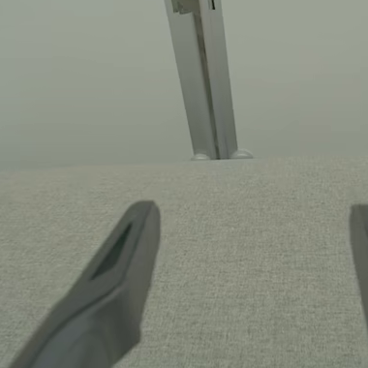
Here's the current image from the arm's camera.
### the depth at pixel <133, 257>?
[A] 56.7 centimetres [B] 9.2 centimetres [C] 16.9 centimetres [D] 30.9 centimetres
[B] 9.2 centimetres

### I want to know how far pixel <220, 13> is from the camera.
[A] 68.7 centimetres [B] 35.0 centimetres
[A] 68.7 centimetres

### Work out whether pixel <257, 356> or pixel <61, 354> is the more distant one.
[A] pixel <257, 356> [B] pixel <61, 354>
[A] pixel <257, 356>

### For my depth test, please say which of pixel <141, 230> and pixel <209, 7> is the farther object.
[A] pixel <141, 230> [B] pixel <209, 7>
[B] pixel <209, 7>

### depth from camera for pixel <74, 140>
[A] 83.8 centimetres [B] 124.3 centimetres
[A] 83.8 centimetres

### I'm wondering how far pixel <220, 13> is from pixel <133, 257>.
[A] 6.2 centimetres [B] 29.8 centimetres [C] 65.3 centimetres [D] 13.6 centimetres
[C] 65.3 centimetres

